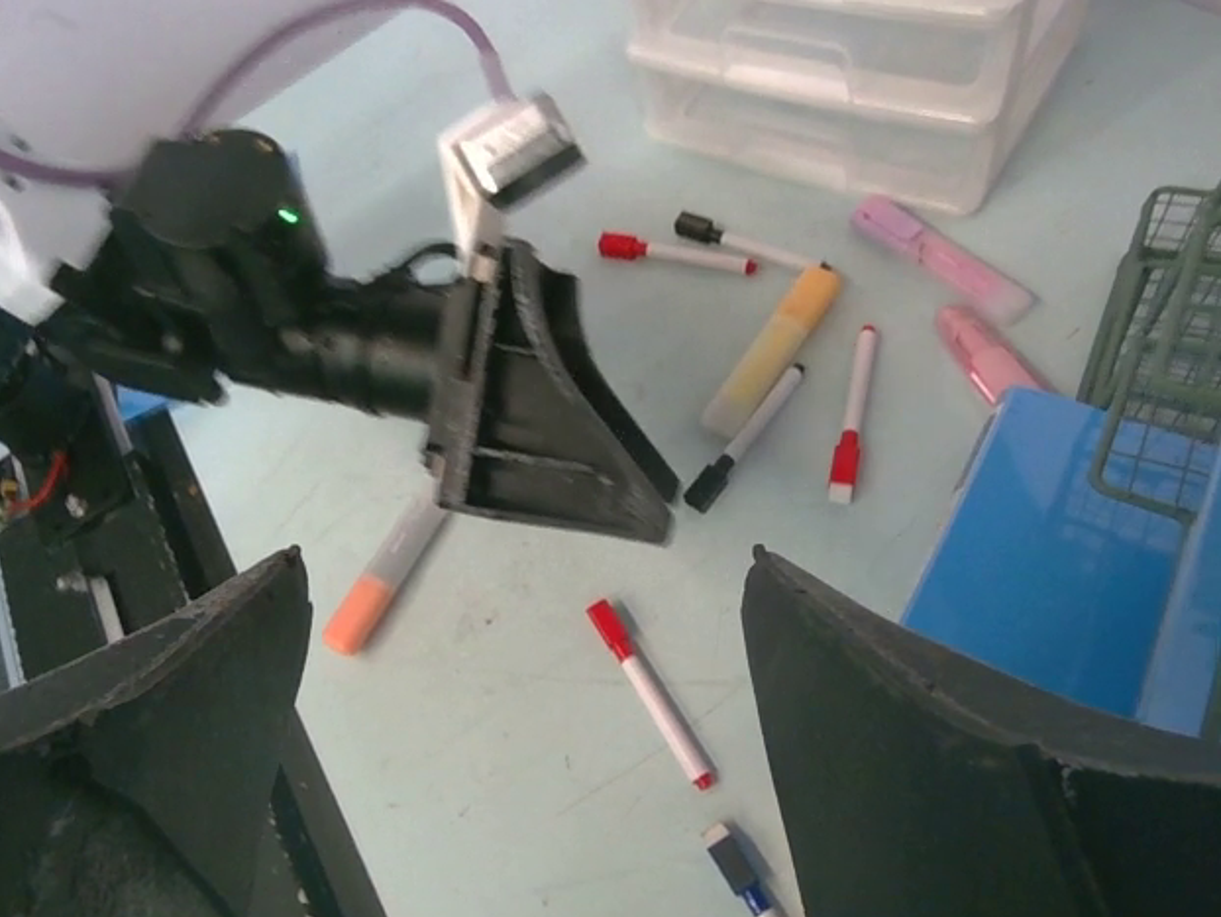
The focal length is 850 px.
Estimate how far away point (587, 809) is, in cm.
40.7
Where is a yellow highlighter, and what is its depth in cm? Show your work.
Position in the image: (805, 303)
Opposite edges: (715, 433), (831, 268)
Size in pixels = sqrt((831 - 715)^2 + (433 - 268)^2) = 202 px
Actual size: about 12.0 cm
Depth = focal length * actual size / size in pixels = 850 * 12.0 / 202 = 50.5 cm
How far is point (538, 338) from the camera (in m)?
0.298
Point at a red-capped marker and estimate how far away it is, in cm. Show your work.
Position in the image: (684, 747)
Opposite edges: (596, 602), (710, 788)
Size in pixels = sqrt((710 - 596)^2 + (788 - 602)^2) = 218 px
Actual size: about 10.4 cm
Depth = focal length * actual size / size in pixels = 850 * 10.4 / 218 = 40.6 cm
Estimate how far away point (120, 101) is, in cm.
78.5
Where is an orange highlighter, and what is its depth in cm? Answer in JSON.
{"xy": [356, 619], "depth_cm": 47.2}
